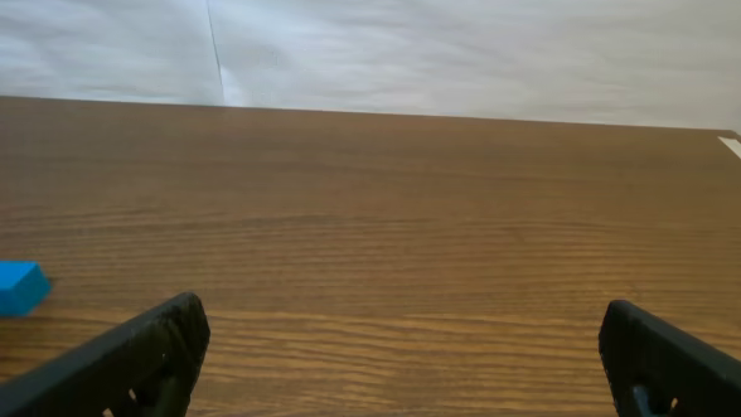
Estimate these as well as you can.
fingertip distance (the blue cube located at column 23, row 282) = 321 mm
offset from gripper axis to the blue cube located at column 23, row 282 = left: 265 mm / down: 114 mm
